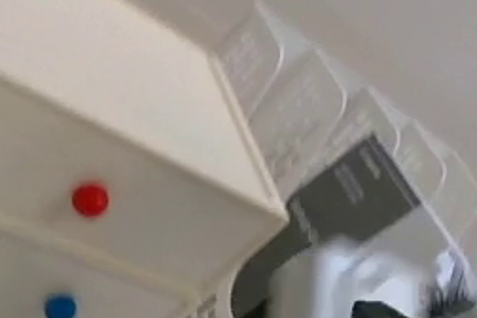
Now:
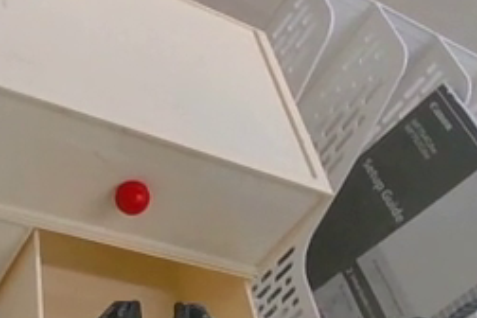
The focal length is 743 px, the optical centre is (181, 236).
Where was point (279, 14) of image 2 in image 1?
[223, 47]
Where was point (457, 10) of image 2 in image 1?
[380, 69]
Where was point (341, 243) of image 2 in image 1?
[266, 280]
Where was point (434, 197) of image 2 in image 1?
[360, 241]
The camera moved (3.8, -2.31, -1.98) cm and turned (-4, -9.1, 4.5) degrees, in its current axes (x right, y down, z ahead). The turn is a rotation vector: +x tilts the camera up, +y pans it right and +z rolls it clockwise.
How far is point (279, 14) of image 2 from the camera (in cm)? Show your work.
Match in image 1: (223, 47)
Lens distortion: small
With the camera's turn undone = (223, 47) rotated by (4, 9.1, -4.5) degrees = (328, -22)
Shift in x = 328 - 279 = 49 px
Pixels from centre = 328 - 181 = 147 px
Depth = (focal length * move right - pixels from centre * move ahead) / shift = (743 * 3.8 - 147 * (-1.98)) / 49 = (2823.4 - (-291.06)) / 49 = 3114.46 / 49 = 63.6 cm
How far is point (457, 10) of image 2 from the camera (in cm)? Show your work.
Match in image 1: (380, 69)
Lens distortion: small
With the camera's turn undone = (380, 69) rotated by (4, 9.1, -4.5) degrees = (501, -19)
Shift in x = 501 - 457 = 44 px
Pixels from centre = 501 - 181 = 320 px
Depth = (focal length * move right - pixels from centre * move ahead) / shift = (743 * 3.8 - 320 * (-1.98)) / 44 = (2823.4 - (-633.6)) / 44 = 3457 / 44 = 78.6 cm
